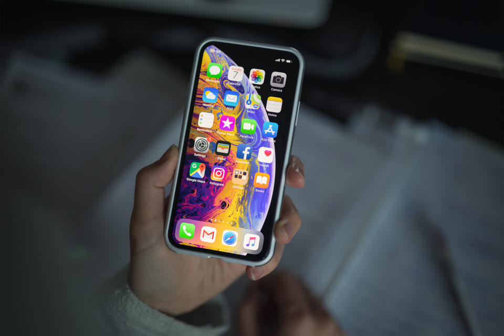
How far back from the lens is the silver phone case? Answer: approx. 9 in
20 in: is the point at (289,171) farther than that from the camera? Answer yes or no. Answer: no
What's the camera's distance to the point at (205,176)? Answer: approx. 9 in
What's the as-the-crow-flies distance from the point at (158,177) to the silver phone case at (284,165)? Answer: approx. 3 in
How far is the smartphone from where the picture was taken? Answer: approx. 9 in
Range to the point at (158,177)? Answer: approx. 9 in
Estimate depth: the point at (153,285). Answer: approx. 9 in
